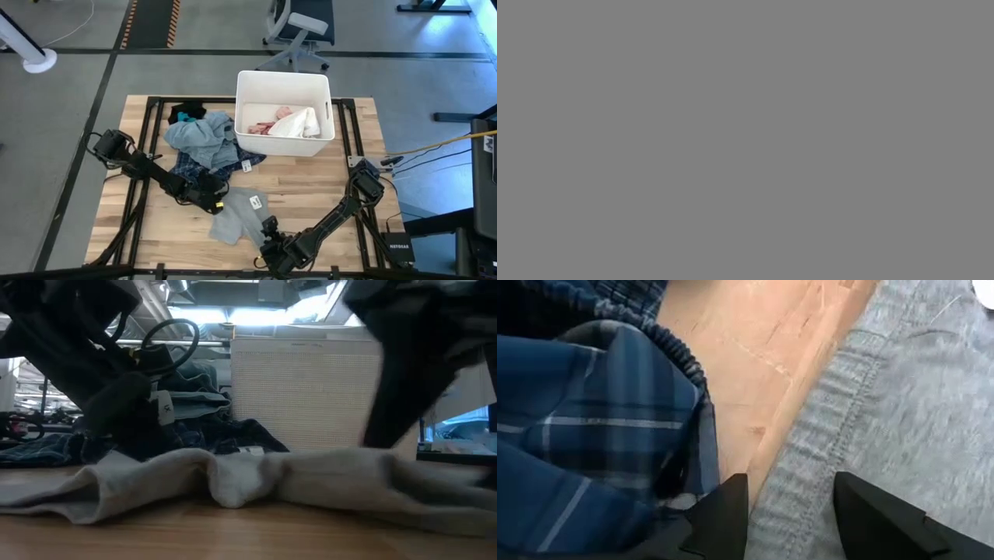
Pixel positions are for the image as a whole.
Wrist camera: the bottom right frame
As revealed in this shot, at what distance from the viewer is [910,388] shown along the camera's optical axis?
111 mm

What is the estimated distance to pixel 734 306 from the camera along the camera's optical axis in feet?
0.426

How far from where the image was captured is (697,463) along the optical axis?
9.5 centimetres

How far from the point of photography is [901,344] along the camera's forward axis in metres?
0.117

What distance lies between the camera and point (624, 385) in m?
0.090

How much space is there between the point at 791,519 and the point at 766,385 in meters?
0.045

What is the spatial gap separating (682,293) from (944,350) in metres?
0.098

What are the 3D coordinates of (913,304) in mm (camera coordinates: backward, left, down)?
(-123, -62, -43)

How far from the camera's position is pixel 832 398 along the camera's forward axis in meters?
0.113

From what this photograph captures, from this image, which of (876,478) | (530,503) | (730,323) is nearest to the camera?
(530,503)

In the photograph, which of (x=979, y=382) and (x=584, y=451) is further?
(x=979, y=382)

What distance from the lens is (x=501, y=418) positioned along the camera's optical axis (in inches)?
3.37

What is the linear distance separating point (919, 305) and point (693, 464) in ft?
0.326

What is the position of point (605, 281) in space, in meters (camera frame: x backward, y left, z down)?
(-0.121, 0.050, -0.049)

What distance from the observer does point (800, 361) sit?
119 mm

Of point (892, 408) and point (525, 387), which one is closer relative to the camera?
point (525, 387)

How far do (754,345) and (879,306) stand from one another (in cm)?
4.9

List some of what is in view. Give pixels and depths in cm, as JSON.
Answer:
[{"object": "ribbed hem", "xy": [817, 466], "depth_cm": 10.6}]
